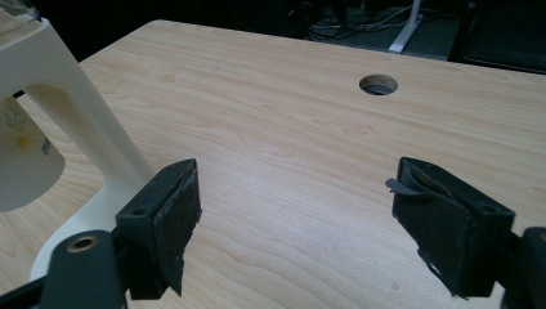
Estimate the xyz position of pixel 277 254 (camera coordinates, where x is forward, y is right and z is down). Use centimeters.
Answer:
(23.9, 0.4, 8.5)

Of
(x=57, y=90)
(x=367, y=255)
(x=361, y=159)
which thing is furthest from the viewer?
(x=361, y=159)

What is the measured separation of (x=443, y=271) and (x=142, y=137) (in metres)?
0.371

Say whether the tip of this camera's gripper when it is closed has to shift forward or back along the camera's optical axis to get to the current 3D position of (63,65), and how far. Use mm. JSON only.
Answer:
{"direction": "forward", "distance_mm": 38}

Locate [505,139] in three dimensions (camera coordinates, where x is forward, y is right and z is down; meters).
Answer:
(0.288, 0.241, -0.015)

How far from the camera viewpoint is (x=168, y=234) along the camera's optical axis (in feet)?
0.237

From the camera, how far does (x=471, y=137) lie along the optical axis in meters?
0.296

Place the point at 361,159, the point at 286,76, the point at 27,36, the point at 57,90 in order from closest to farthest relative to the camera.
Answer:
the point at 27,36 → the point at 57,90 → the point at 361,159 → the point at 286,76

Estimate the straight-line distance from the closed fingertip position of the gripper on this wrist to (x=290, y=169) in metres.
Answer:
0.188

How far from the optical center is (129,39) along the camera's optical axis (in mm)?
597

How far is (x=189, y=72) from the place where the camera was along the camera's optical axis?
1.529ft

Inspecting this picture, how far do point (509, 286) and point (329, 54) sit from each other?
1.409ft

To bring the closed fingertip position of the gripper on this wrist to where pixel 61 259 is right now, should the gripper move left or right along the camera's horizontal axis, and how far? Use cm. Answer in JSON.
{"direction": "left", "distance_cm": 5.2}

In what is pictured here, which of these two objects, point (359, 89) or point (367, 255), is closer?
point (367, 255)

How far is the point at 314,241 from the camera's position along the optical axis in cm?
24.2

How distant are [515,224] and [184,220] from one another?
0.272 m

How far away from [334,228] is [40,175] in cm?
22.1

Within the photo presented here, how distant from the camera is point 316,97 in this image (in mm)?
378

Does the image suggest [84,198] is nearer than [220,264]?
No

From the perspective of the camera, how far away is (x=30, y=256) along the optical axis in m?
0.270

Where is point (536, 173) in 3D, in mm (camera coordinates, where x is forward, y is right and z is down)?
(258, 245, 18)

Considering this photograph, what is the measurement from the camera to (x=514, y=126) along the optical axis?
0.298 m

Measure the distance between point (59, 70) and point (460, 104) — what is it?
1.259ft

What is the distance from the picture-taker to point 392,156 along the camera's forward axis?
293mm

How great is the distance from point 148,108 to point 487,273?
42.8 cm

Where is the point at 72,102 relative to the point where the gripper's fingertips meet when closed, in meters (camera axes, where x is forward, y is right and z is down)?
(0.051, -0.126, -0.037)

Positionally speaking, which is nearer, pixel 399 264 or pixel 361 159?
pixel 399 264
